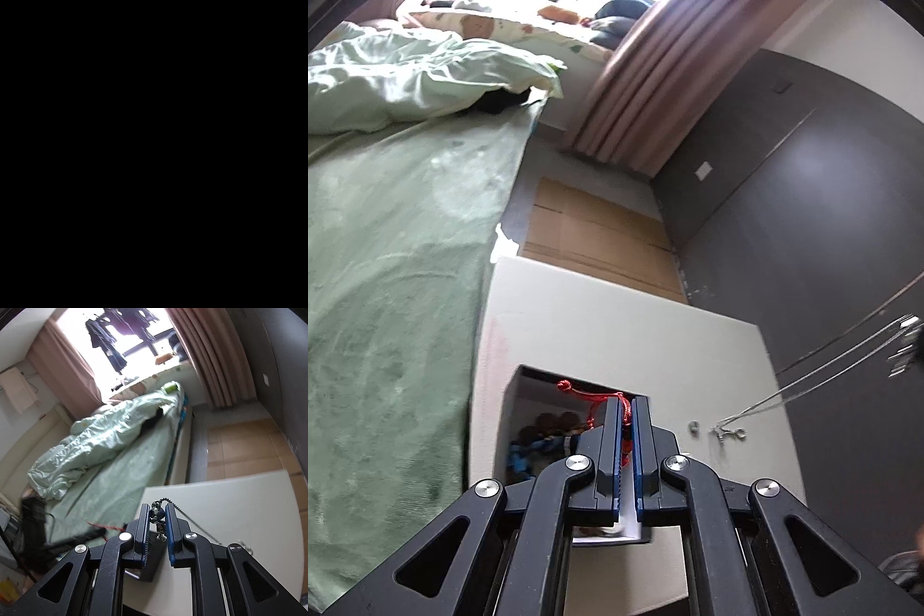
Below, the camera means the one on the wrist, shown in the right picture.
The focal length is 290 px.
[request] What's the z-distance of the dark grey wall at (x=836, y=213) from the camera?
[reply] 65 cm.
[request] Does the camera see the spot at (x=678, y=163) from a shorter distance than the spot at (x=831, y=284)?
[reply] No.
[request] From this vantage point, how far off is the spot at (x=813, y=383)?
[reply] 63 cm.
[request] How far are the dark grey wall at (x=836, y=213) and the spot at (x=831, y=284) from each other?
[reply] 23 cm.
[request] Need depth of the spot at (x=565, y=421) from the camera.
[reply] 21 cm.
[request] between the spot at (x=785, y=377) and the spot at (x=695, y=478) which is further from camera
[reply] The spot at (x=785, y=377).
